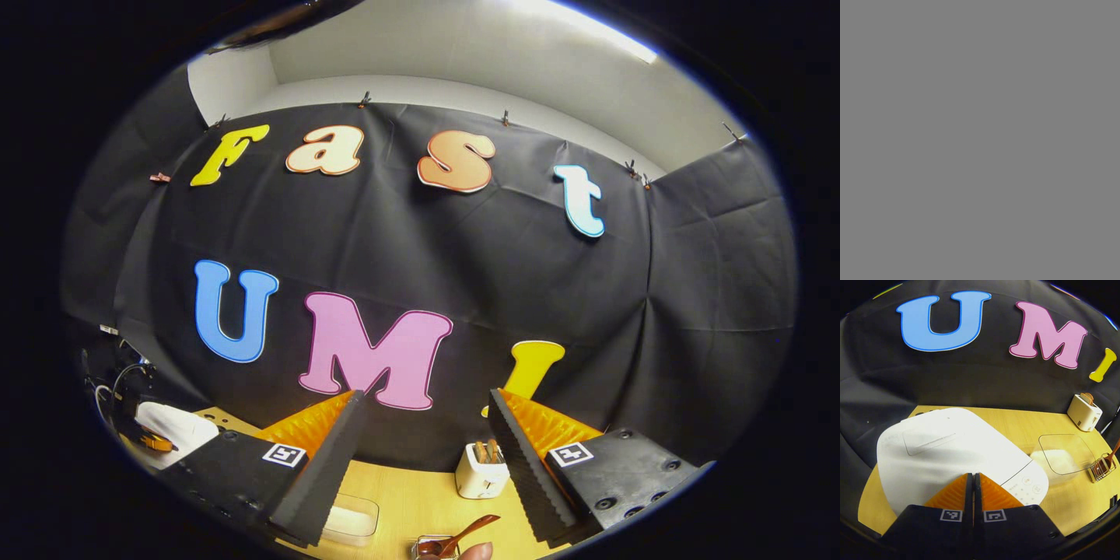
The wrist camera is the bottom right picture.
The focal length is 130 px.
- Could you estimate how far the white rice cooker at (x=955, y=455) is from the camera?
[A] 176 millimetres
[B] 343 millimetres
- [A] 176 millimetres
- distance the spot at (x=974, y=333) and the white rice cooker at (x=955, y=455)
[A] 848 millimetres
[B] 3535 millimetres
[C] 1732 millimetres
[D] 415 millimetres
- [D] 415 millimetres
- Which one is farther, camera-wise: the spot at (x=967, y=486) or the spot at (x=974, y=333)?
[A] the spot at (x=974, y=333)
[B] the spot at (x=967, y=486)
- [A] the spot at (x=974, y=333)
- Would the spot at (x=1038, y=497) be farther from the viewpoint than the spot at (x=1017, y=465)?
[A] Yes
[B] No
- [B] No
